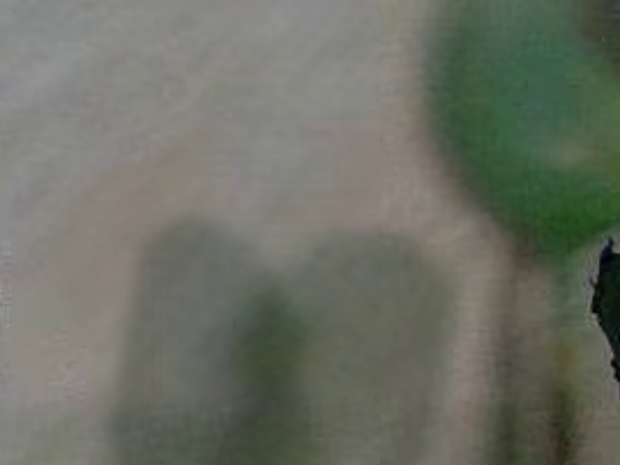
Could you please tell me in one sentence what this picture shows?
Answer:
It is a very blurry close view of a pale greyish-beige surface with a rounded green shape at the upper right and two muted grey-green rounded shapes at the bottom.
Estimate how far the spot at pixel (197, 380) lies from the spot at pixel (213, 265) in the physical scene. Answer in centimeters. Just the number.
Answer:
2.1
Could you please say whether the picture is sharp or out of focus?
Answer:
Most of it is out of focus.
If I drew a straight line from the spot at pixel (512, 272) to the spot at pixel (100, 438), how long would it be (centimeters)? Just the number.
Answer:
7.4
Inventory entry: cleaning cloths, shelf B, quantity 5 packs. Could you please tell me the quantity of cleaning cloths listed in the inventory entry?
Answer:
5 packs
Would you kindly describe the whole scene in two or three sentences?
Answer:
Most of the view is a pale, greyish-beige surface that is badly out of focus. A rounded green shape sits in the upper right, with a dark, jagged-edged patch below it at the right edge. Two dull grey-green shapes with rounded tops rise side by side from the bottom edge.
I'd like to know the distance between the point located at (554, 127) and the spot at pixel (144, 93). Answer in centimeters. Just the number.
Answer:
7.8
